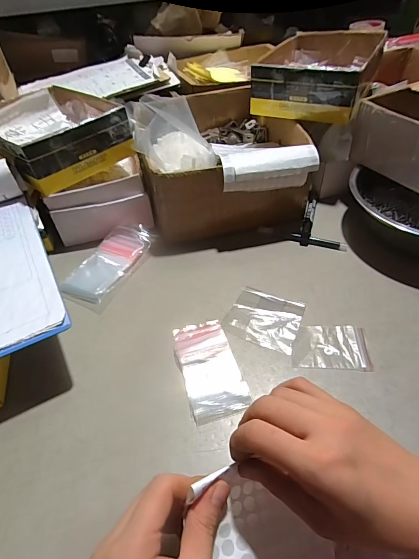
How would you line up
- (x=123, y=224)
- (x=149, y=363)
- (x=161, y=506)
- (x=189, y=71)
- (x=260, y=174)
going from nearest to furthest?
(x=161, y=506), (x=149, y=363), (x=260, y=174), (x=123, y=224), (x=189, y=71)

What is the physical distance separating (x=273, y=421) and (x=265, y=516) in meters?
0.099

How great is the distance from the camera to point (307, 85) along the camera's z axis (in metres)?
0.546

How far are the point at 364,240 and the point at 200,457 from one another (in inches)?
16.08

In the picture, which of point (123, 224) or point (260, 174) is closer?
point (260, 174)

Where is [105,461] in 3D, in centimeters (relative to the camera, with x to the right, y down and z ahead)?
(-10.0, 17.5, 31.6)

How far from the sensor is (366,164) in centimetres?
55.7

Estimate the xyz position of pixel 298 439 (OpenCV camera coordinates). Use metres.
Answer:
(0.056, 0.101, 0.208)

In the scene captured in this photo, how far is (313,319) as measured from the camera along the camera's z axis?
424mm

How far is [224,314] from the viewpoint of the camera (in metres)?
0.439

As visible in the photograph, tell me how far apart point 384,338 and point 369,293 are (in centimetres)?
7.3

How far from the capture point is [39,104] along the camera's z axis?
63.7 centimetres

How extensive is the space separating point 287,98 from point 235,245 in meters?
0.261

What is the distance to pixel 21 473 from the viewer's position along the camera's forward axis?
0.312m

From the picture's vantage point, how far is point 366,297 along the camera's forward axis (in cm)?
44.5

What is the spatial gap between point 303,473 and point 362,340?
0.240m

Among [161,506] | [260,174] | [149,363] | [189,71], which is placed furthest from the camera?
[189,71]

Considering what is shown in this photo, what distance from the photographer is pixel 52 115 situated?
0.644 metres

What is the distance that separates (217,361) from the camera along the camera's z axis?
386mm

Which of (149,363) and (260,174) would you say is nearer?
(149,363)

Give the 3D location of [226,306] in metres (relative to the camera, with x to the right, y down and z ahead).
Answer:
(0.022, 0.037, 0.448)

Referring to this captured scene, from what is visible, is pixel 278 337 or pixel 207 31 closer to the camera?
pixel 278 337

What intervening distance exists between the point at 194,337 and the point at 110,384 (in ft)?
0.362
